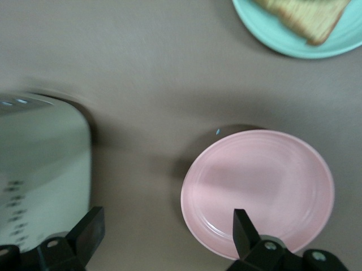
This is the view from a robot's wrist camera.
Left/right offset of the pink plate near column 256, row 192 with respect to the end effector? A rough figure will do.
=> 12cm right
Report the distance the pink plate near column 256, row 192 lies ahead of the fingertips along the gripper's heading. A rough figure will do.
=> approx. 15cm
